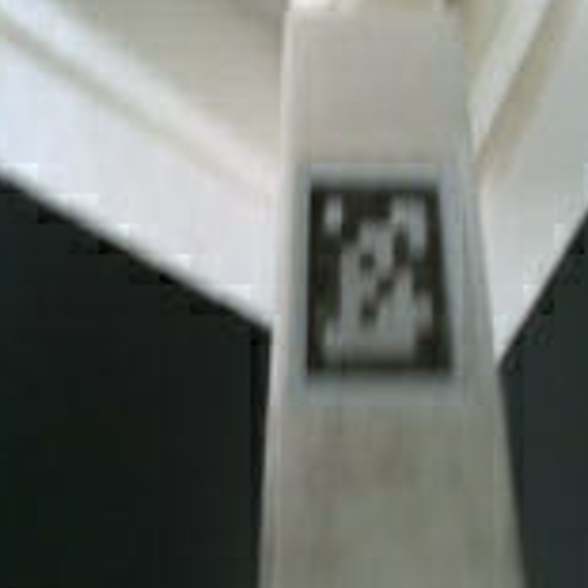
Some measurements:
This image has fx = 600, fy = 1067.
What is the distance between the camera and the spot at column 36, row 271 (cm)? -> 19.5 cm
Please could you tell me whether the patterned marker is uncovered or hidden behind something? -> The marker is uncovered and in full view.
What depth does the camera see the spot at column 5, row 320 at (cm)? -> 20.7 cm
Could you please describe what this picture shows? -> A blurry close-up shows a pale, tapering piece bearing a black-and-white square-patterned marker, with other pale parts angling away behind it against a dark background.
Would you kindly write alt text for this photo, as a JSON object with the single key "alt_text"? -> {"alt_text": "Blurry close-up of a black-and-white fiducial-style marker on a pale tapered piece, with a dark background"}
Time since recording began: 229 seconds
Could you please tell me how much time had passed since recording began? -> 229 seconds
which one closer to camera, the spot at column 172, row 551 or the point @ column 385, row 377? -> the point @ column 385, row 377
